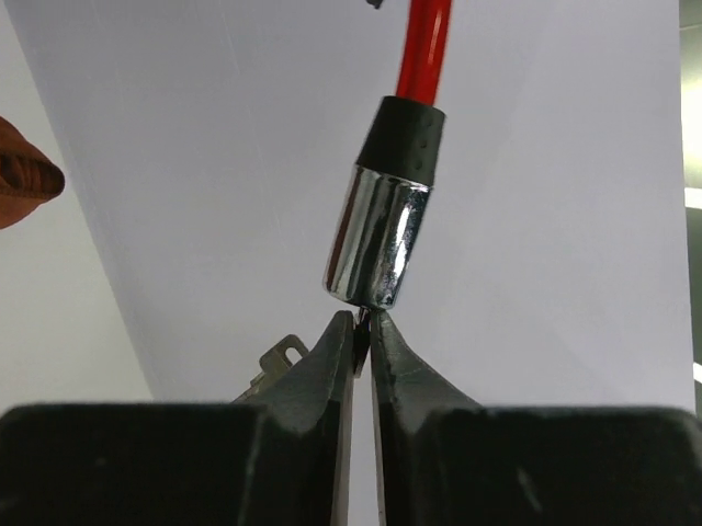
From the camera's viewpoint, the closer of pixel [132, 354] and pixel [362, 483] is pixel [132, 354].
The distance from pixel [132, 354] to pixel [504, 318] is 57.5 centimeters.
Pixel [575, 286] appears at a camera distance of 80.4 centimeters.
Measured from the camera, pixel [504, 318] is 79.3 centimeters away.
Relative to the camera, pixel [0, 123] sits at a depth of 39.7 centimeters.
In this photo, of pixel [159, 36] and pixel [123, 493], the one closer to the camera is pixel [123, 493].
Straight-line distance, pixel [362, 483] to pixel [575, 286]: 50.1 centimeters.
